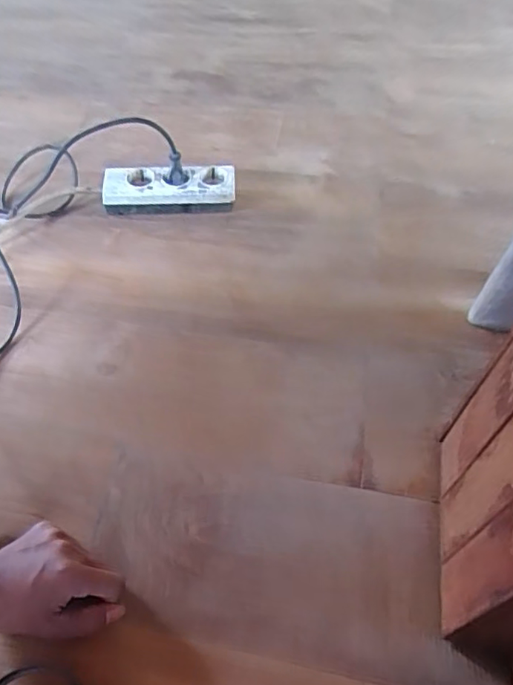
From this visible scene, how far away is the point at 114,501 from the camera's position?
516 mm

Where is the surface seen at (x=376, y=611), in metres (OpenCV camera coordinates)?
(0.105, 0.239, 0.470)

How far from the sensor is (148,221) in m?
0.804

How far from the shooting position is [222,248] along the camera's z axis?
0.780m

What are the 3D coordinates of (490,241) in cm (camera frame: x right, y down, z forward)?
(29.7, -12.3, 79.6)

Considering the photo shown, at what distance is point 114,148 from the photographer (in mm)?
942

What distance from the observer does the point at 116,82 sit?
105.8 centimetres

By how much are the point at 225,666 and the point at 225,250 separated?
52.9cm

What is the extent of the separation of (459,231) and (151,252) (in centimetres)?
41.6

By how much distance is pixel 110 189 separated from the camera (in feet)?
2.586

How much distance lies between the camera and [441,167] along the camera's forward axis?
0.904 m

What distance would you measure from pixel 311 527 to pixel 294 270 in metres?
0.356

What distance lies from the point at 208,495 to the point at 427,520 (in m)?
0.213

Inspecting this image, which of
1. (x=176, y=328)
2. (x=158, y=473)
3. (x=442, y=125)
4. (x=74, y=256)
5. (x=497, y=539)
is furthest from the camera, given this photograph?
(x=442, y=125)

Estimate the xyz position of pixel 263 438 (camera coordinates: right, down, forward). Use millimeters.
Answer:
(5, 105, 580)

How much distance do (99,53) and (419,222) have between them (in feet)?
2.414

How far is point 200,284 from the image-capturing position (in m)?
0.731

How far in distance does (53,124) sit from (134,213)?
0.276 m

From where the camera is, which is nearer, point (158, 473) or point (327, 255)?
point (158, 473)

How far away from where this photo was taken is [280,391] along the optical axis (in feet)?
2.035

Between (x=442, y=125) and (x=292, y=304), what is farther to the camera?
(x=442, y=125)

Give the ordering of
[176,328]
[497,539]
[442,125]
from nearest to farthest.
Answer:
[497,539] → [176,328] → [442,125]

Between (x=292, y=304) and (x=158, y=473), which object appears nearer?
(x=158, y=473)
